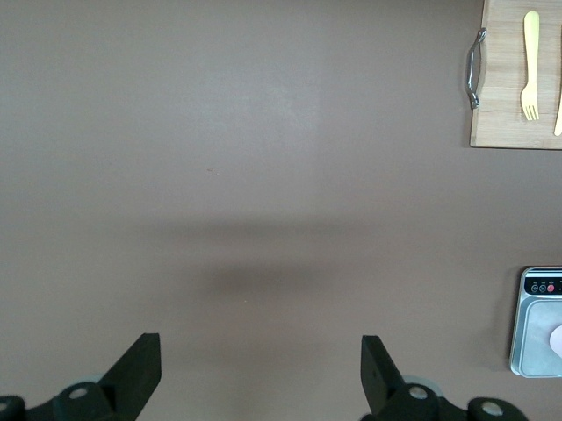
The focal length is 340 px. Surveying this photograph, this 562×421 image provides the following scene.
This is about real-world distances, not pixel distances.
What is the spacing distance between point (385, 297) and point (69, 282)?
52.3 centimetres

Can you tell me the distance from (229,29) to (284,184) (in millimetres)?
241

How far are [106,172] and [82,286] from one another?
7.55 inches

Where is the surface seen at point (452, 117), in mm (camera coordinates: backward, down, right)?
(-535, -154, 267)

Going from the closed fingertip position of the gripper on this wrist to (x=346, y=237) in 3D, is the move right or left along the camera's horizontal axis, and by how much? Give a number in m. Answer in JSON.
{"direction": "right", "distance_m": 0.113}

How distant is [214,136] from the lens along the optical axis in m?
0.518

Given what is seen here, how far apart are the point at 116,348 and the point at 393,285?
1.582 feet

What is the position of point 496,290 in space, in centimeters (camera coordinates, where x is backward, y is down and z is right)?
(-59.5, 13.5, 37.6)

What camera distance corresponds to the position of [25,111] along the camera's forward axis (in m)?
0.494

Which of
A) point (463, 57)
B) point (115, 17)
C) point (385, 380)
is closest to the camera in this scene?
point (385, 380)

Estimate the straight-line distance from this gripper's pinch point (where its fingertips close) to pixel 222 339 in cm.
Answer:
45.2

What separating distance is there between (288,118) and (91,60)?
29.7 cm

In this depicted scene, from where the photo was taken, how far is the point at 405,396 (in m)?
0.102

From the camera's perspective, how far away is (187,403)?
0.598 metres

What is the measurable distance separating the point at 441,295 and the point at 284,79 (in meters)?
0.447

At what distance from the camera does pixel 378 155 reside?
21.22 inches

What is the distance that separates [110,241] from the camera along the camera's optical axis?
0.537 metres

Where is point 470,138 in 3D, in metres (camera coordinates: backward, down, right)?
(-0.543, -0.123, 0.300)

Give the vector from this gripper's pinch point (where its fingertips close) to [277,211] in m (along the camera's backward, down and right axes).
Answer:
(-0.381, -0.066, 0.001)

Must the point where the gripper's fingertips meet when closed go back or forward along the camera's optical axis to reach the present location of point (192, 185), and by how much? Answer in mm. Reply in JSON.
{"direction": "forward", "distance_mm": 365}

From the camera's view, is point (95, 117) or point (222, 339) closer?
point (95, 117)

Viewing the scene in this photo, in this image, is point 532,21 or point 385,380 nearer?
point 385,380

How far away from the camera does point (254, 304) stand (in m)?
0.571

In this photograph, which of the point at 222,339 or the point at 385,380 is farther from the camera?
the point at 222,339

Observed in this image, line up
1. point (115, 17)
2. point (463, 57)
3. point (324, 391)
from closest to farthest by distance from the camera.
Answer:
point (115, 17)
point (463, 57)
point (324, 391)

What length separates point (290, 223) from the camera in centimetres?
55.0

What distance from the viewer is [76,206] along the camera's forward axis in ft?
1.718
